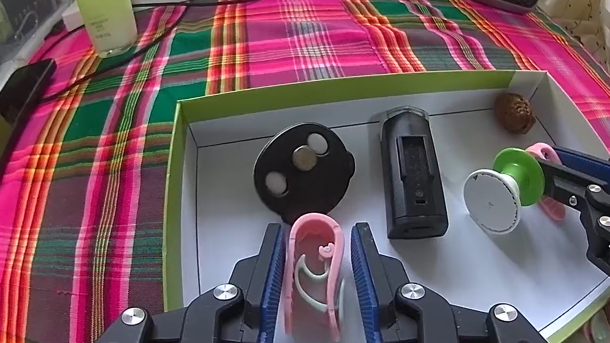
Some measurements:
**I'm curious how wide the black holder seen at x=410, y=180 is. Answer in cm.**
2.6 centimetres.

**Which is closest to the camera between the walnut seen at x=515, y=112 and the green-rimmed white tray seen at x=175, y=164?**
The green-rimmed white tray.

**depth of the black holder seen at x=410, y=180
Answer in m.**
0.130 metres.

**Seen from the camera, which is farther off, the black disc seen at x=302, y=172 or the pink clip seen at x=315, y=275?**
The black disc.

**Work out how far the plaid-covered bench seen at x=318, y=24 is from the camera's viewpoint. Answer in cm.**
23.7 centimetres.

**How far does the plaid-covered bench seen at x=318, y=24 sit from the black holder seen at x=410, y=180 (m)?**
0.164 metres.

